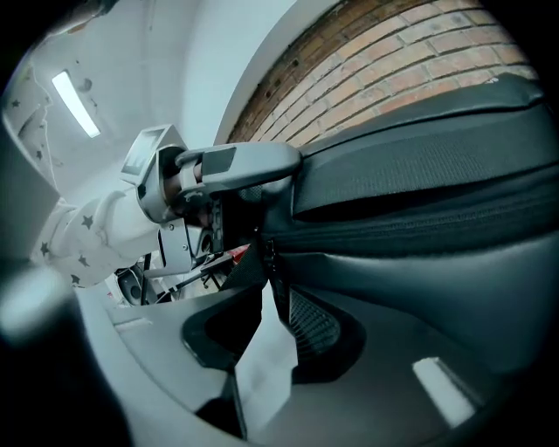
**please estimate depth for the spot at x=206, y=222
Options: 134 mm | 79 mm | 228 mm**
134 mm

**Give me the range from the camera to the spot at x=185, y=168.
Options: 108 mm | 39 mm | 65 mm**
108 mm

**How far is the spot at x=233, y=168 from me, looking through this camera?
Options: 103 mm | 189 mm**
103 mm

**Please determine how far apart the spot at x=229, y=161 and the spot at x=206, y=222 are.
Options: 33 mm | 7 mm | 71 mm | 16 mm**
71 mm

